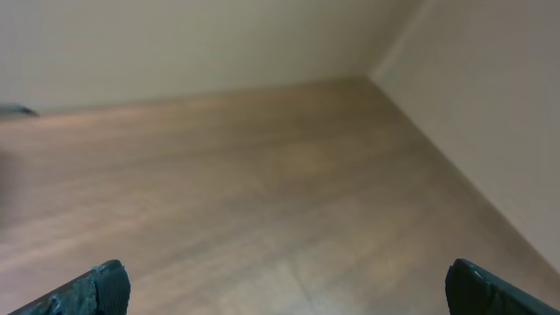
point (71, 98) distance from lens: 0.408 meters
camera-to-point (448, 17) distance: 0.645 meters
point (362, 223) camera depth: 0.475 meters
